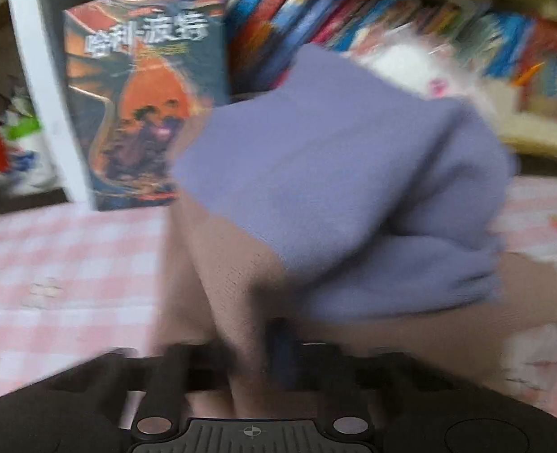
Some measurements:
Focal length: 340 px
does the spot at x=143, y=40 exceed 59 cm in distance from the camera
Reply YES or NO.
NO.
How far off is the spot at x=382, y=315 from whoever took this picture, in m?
Roughly 0.19 m.
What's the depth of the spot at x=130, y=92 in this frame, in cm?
Roughly 28 cm.
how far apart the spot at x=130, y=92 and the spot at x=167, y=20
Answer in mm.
Roughly 77 mm.
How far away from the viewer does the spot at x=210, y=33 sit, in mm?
Roughly 253 mm.
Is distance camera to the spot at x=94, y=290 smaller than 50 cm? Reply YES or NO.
YES.
